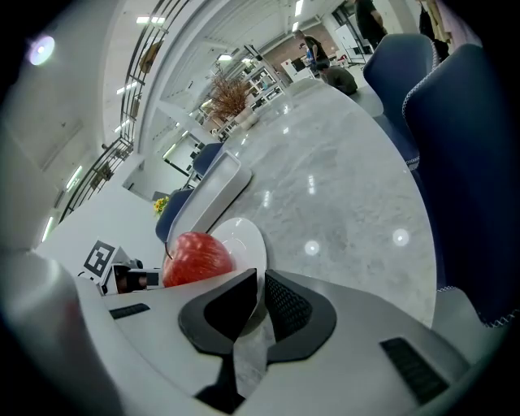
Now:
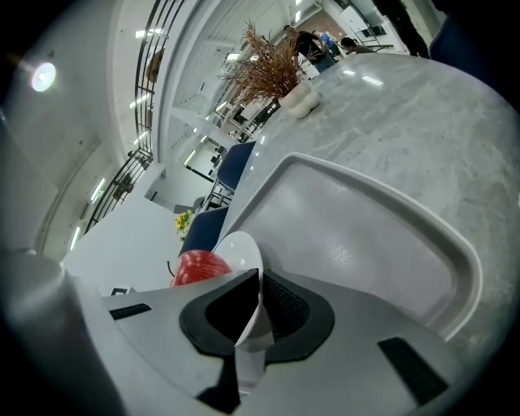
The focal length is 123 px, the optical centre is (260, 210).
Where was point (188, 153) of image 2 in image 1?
[167, 147]
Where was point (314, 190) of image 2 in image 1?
[227, 164]
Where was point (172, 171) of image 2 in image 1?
[150, 163]
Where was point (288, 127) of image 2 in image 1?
[240, 135]
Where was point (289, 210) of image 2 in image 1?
[219, 173]
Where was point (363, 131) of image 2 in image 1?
[256, 138]
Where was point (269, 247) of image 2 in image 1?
[209, 189]
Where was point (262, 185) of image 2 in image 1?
[212, 165]
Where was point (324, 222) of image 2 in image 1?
[225, 173]
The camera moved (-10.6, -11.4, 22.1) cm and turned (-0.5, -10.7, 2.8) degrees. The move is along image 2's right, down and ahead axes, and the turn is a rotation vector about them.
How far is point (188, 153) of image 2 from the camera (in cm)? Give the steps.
In image 1: (167, 147)
Lens distortion: too large to triangulate
Depth by eye: about 494.0 cm
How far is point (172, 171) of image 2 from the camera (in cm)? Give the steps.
In image 1: (150, 163)
Lens distortion: too large to triangulate
Depth by eye: about 434.0 cm
